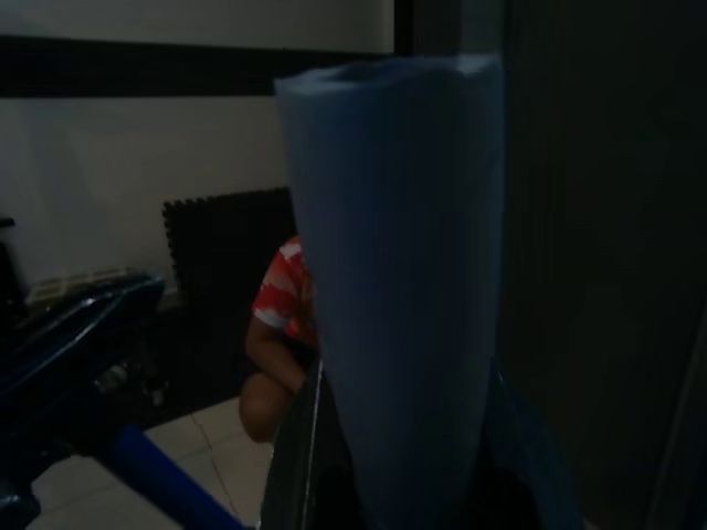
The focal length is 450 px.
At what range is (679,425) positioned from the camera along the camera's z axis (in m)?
0.824

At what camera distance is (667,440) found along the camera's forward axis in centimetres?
84.3

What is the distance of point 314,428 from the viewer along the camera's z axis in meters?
0.069

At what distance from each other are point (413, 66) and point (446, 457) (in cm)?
4.9

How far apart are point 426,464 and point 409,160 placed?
40mm

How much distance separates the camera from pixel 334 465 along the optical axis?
0.217 feet

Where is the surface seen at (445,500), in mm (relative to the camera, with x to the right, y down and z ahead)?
(13, 34, 63)

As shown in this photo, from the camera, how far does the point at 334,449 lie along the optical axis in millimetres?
67

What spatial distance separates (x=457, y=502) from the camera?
0.064 metres

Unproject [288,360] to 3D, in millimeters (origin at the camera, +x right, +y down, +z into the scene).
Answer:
(-163, 251, 1109)

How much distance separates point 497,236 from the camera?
6.5 cm

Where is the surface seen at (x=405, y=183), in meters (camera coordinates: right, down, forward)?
(0.006, -0.009, 0.051)

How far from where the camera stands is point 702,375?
30.76 inches

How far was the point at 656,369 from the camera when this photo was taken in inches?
32.93
